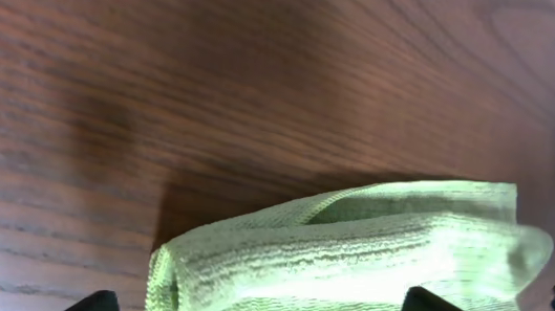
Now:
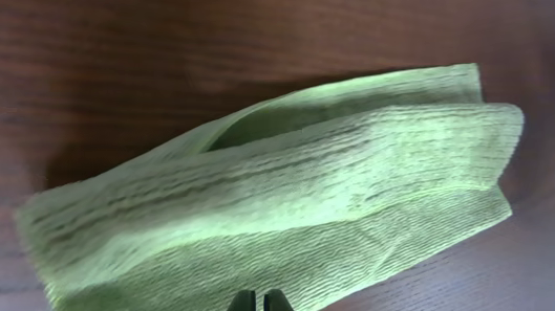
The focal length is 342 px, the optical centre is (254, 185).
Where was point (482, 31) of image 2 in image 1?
[525, 158]
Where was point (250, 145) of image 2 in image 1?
[341, 226]
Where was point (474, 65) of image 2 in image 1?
[514, 186]
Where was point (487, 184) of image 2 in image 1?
[506, 296]
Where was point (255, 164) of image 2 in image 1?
[346, 246]
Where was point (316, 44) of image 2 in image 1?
[398, 145]
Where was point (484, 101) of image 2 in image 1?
[517, 219]
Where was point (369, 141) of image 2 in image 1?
[430, 242]
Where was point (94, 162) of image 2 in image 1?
[209, 209]
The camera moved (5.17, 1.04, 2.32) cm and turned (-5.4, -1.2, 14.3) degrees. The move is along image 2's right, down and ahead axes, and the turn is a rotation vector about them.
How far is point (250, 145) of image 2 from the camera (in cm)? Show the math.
Match in image 1: (341, 226)
Lens distortion: small
Corrected for the turn = (341, 226) rotated by (5.4, 1.2, -14.3) degrees = (352, 170)
Parallax in x = 352 − 250 = 102 px
Pixels from centre = 352 − 254 = 98 px
Depth = (focal length × move right − pixels from centre × move ahead) ÷ parallax = (342 × 5.17 − 98 × 2.32) ÷ 102 = (1768.14 − 227.36) ÷ 102 = 1540.78 ÷ 102 = 15.1 cm
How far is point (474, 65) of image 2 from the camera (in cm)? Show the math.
Match in image 1: (514, 186)
Lens distortion: small
Corrected for the turn = (514, 186) rotated by (5.4, 1.2, -14.3) degrees = (517, 87)
Parallax in x = 517 − 474 = 43 px
Pixels from centre = 517 − 254 = 263 px
Depth = (focal length × move right − pixels from centre × move ahead) ÷ parallax = (342 × 5.17 − 263 × 2.32) ÷ 43 = (1768.14 − 610.16) ÷ 43 = 1157.98 ÷ 43 = 26.9 cm
